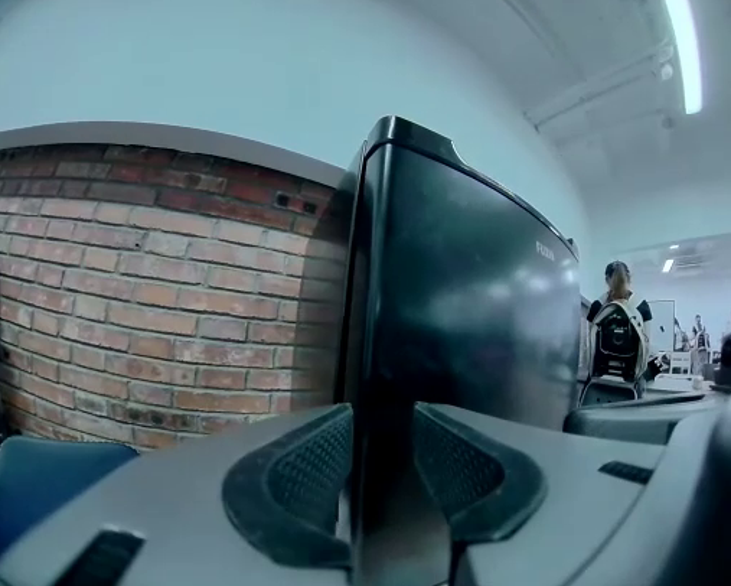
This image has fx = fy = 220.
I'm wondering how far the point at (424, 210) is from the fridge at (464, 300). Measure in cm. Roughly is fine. 7 cm
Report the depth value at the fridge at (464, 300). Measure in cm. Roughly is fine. 14 cm
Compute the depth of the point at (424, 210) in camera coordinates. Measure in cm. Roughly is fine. 14 cm
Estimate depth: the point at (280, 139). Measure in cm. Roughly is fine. 43 cm
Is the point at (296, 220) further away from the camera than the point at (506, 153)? no
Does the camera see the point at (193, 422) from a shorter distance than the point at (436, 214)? no
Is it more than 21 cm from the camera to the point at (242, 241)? yes
